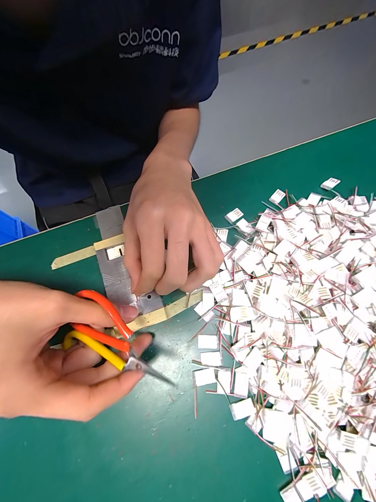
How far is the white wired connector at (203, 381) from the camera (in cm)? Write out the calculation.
Endpoints: (194, 370), (196, 418)
Physical span ≈ 4.2 cm
Apparent span = √((196 - 194)² + (418 - 370)²) = 48 px
Focal length ≈ 200 px
Depth = focal length · physical span / apparent span = 200 · 4.2 / 48 = 17.5 cm
